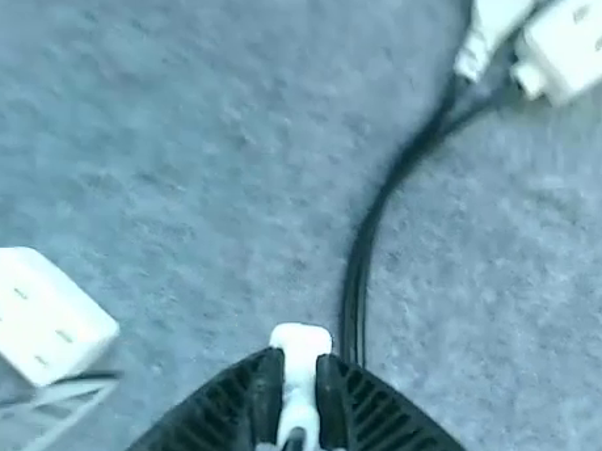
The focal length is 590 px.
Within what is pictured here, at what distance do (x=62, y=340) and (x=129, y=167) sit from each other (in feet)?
0.218

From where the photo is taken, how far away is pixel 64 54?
233 mm

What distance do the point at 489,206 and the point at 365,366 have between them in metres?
0.074

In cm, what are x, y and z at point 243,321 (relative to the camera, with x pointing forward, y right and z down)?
(22.1, -2.2, 3.6)

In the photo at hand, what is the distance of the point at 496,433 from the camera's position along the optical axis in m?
0.208

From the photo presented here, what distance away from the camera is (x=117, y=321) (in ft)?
0.747

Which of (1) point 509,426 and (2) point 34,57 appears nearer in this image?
(1) point 509,426

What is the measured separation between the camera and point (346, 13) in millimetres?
220

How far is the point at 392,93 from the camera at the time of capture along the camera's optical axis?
21.6 cm

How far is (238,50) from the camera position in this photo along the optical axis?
0.736ft

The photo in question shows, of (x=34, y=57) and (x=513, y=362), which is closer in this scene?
(x=513, y=362)

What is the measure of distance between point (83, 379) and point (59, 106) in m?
0.103

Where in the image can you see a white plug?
(299, 341)

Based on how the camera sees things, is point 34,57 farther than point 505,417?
Yes

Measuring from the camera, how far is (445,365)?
21.1cm

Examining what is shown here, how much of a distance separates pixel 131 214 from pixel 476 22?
0.142 m

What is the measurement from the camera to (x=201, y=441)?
98 millimetres

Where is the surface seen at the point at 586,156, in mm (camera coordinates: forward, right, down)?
(206, 102, -25)
